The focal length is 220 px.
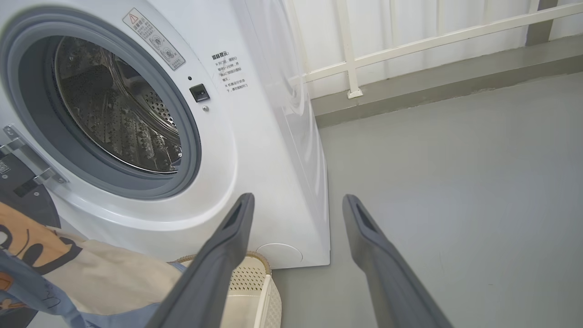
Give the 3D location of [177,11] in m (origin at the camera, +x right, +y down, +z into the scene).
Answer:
(-0.128, -0.172, 0.242)

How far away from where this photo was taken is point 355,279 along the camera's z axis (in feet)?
1.640

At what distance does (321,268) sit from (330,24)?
3.069ft

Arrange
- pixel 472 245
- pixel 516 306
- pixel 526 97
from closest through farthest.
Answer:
pixel 516 306
pixel 472 245
pixel 526 97

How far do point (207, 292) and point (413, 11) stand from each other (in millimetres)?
1184

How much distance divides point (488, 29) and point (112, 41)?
1292 millimetres

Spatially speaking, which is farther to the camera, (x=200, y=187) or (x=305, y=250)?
(x=305, y=250)

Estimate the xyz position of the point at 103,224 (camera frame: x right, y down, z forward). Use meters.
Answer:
(-0.436, 0.137, 0.502)

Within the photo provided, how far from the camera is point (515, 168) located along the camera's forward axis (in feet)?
1.924

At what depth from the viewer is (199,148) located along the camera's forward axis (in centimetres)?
37.9

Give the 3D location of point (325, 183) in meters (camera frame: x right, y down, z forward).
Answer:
(0.108, 0.061, 0.709)

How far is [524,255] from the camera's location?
425 millimetres

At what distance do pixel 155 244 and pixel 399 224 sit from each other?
24.04 inches

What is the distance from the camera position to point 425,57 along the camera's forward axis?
1.018m

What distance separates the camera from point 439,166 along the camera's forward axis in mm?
681

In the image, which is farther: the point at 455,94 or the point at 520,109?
the point at 455,94

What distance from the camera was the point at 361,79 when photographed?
43.15 inches

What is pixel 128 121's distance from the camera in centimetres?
64.8

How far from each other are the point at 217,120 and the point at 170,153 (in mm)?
375

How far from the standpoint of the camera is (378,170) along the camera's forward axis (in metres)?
0.752

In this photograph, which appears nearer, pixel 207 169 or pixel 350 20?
pixel 207 169

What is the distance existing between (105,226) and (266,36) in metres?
0.549

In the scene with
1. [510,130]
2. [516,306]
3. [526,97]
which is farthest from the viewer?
[526,97]
